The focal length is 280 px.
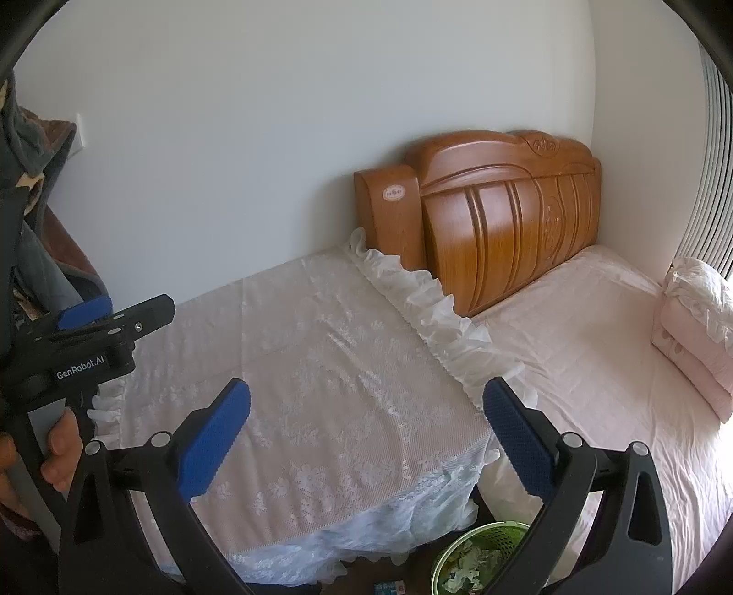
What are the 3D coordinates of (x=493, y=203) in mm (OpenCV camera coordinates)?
(379, -291, 743)

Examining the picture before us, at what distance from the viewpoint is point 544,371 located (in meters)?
0.71

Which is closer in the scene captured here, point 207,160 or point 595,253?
point 207,160

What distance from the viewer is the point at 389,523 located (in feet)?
1.13

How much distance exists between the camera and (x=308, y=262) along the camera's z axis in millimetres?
688

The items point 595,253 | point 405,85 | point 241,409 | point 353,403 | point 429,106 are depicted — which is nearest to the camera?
point 241,409

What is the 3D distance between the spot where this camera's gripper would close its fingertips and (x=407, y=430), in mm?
248

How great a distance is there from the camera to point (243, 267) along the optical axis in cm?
65.7

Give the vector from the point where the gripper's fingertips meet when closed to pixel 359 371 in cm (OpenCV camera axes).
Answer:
(-0.9, 6.8, 28.7)

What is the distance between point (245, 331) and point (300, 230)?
0.29 metres

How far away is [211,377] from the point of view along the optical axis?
42.7 cm

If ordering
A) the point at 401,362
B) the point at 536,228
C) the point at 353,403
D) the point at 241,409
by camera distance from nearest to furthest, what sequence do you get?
the point at 241,409
the point at 353,403
the point at 401,362
the point at 536,228

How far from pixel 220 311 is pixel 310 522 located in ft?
1.55

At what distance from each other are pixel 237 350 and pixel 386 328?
27.2 centimetres

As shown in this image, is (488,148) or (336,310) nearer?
(336,310)

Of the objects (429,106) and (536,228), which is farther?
(536,228)

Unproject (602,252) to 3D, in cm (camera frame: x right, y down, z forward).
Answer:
(133.2, -27.9, 115.7)

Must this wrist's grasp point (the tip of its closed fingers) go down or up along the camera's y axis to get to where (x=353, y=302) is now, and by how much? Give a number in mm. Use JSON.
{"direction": "up", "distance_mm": 35}

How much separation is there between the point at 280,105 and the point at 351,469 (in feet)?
2.26

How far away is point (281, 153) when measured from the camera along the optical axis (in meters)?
0.56

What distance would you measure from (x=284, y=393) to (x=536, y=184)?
1.01 metres

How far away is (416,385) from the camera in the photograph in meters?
0.39

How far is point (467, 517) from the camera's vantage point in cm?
50.3

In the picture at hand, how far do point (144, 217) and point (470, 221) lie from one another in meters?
0.83

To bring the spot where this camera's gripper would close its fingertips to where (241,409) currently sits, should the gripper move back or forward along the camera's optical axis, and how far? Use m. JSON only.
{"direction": "back", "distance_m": 0.025}

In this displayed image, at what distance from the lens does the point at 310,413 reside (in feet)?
1.21

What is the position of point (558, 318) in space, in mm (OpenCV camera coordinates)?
(710, 62, 863)
